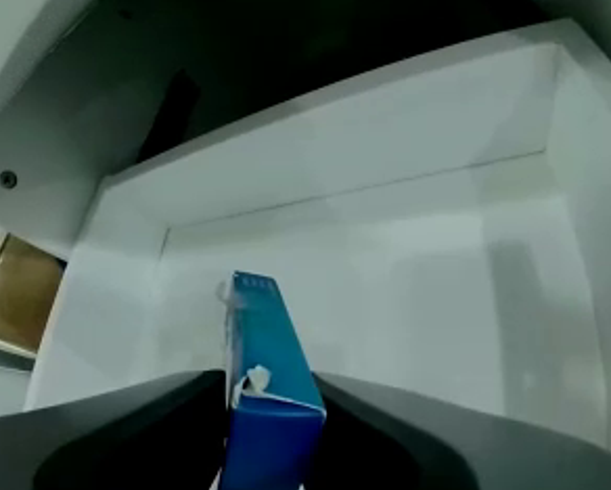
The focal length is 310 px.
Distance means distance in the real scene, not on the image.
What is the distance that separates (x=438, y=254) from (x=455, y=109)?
7.9 centimetres

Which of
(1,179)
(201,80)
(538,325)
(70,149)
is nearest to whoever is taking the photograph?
(538,325)

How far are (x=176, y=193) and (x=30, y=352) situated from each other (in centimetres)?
26.4

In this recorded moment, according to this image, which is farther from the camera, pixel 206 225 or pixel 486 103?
pixel 206 225

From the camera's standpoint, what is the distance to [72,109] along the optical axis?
0.228 metres

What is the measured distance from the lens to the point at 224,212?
10.17 inches

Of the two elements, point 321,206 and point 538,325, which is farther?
point 321,206

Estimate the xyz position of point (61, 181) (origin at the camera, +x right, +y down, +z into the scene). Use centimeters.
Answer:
(-20.6, -5.2, 21.6)

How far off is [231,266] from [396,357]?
137 mm

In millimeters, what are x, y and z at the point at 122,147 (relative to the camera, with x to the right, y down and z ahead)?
(-185, -98, 277)

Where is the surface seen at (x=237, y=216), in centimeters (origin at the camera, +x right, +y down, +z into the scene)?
(-5.7, -2.4, 26.0)

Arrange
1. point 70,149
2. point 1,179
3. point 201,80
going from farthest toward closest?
point 201,80 → point 70,149 → point 1,179

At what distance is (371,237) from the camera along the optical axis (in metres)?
0.200

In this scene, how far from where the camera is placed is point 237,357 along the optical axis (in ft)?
0.331

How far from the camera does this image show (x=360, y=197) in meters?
0.215

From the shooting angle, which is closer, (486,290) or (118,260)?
(486,290)

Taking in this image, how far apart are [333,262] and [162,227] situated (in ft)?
0.591

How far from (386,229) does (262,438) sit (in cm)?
14.6

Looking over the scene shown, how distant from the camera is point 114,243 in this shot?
237mm

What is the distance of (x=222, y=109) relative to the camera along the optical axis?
1.418 feet

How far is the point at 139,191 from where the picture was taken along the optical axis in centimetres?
23.4

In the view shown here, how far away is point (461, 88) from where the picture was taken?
137 millimetres

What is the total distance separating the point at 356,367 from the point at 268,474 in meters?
0.094
